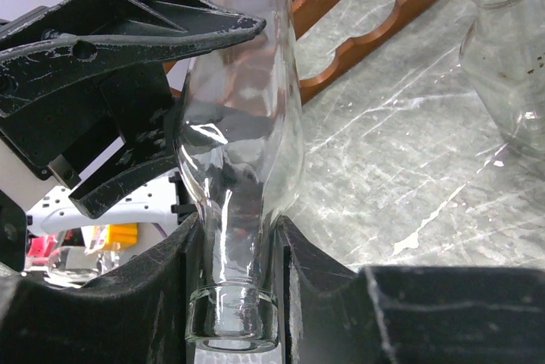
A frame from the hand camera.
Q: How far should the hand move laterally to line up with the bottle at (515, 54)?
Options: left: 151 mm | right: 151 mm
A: right: 151 mm
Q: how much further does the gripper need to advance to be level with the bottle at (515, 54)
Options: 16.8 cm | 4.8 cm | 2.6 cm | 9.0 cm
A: 9.0 cm
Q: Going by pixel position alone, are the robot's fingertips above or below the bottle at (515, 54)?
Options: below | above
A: below
